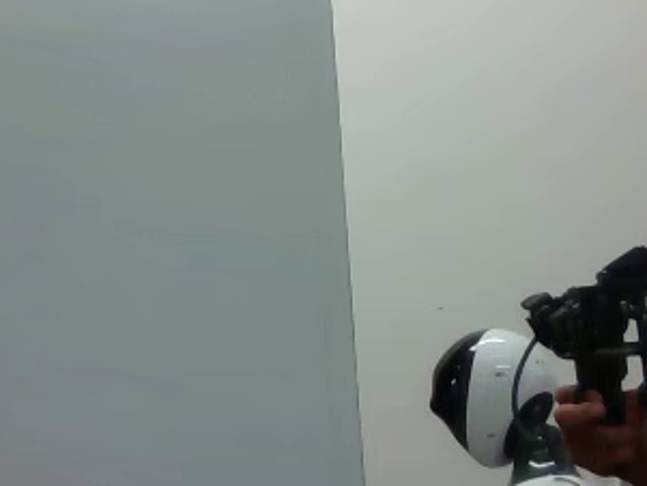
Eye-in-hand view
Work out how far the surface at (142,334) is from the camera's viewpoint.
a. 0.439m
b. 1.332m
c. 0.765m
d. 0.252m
c.
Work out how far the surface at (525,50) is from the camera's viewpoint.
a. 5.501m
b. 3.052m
b.
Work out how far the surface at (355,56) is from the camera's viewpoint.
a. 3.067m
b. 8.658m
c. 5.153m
a.
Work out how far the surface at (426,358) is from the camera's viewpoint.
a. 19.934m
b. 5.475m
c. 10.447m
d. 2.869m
d.
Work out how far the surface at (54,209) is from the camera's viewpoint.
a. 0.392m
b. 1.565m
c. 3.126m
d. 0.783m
d.
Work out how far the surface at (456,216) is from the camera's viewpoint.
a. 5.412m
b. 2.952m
b.
